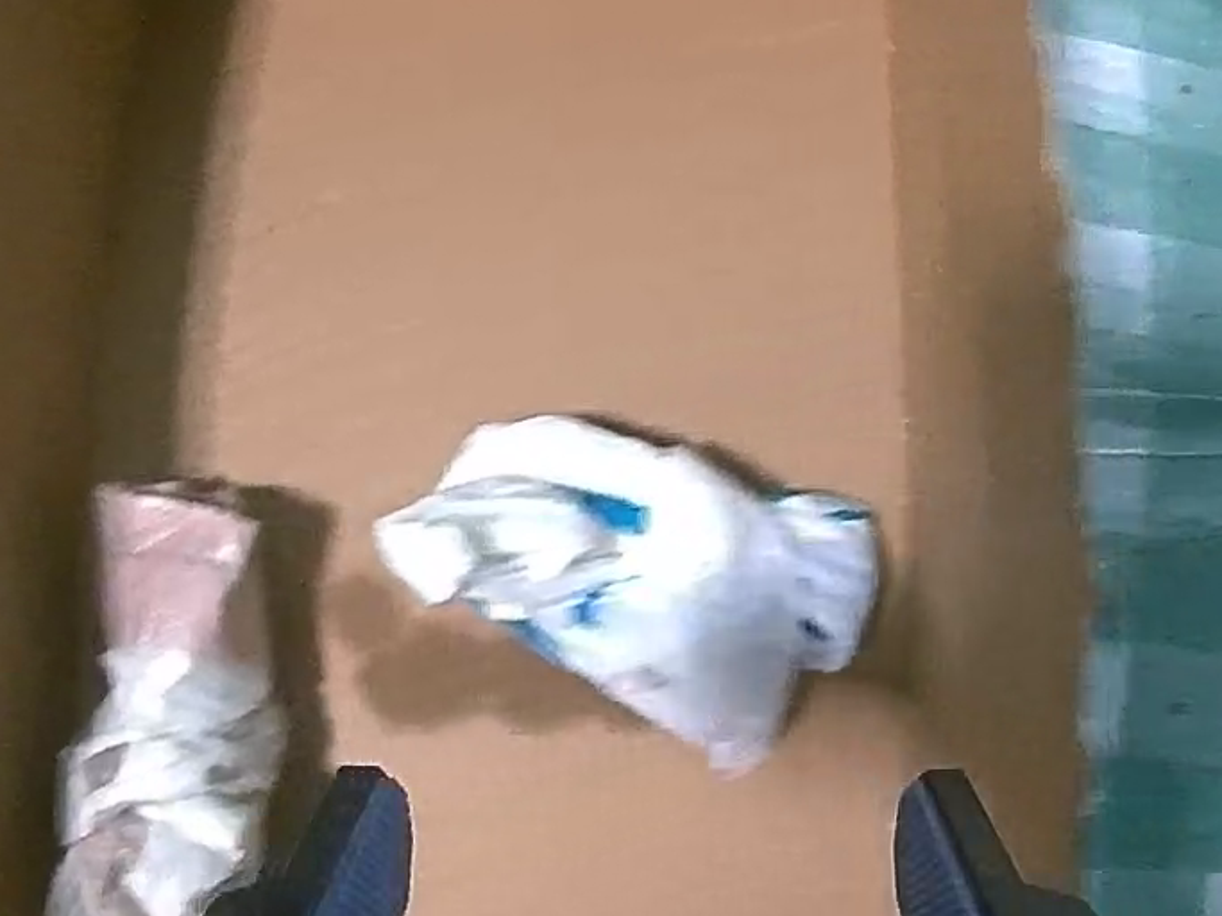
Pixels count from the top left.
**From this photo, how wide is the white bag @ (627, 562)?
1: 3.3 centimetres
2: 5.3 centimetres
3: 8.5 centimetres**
2

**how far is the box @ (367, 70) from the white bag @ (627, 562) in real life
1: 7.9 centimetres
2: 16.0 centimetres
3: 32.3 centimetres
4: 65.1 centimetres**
2

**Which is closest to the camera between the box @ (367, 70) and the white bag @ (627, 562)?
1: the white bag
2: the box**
1

